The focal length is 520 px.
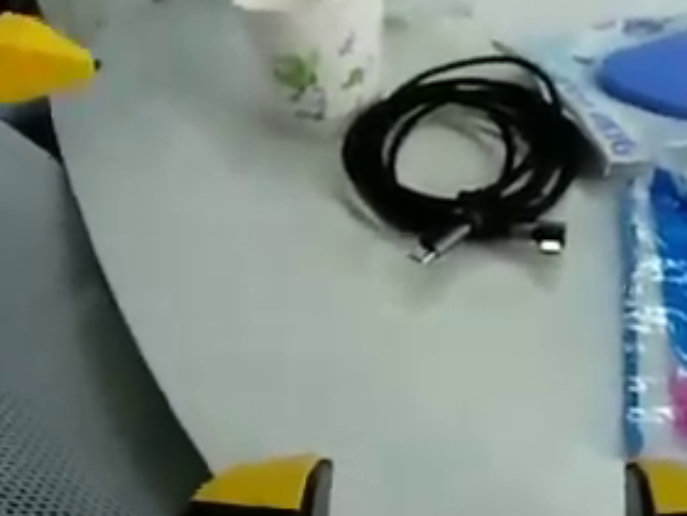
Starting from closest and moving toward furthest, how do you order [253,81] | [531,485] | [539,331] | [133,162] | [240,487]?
[240,487] < [531,485] < [539,331] < [133,162] < [253,81]

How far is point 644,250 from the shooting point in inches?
7.16

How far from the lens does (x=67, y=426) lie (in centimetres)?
19.4

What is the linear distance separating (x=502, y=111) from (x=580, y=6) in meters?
0.164

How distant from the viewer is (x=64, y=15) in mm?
1331

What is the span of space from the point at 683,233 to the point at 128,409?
0.243 m

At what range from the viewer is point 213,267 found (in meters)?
0.233

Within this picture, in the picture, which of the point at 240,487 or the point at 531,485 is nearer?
the point at 240,487

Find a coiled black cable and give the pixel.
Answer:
[470,152]

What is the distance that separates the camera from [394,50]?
1.039ft

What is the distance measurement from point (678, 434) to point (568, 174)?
0.398 ft

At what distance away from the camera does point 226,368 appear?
0.199m

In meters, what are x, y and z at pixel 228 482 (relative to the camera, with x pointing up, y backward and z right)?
(-0.043, -0.092, -0.024)

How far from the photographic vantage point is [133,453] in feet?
0.611

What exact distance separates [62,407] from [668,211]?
28.0 centimetres

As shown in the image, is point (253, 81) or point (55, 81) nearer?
point (55, 81)

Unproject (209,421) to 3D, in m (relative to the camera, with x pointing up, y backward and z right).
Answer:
(-0.062, -0.186, -0.053)

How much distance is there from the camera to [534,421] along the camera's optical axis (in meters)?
0.159

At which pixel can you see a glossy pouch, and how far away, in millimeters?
(675, 81), 233 millimeters
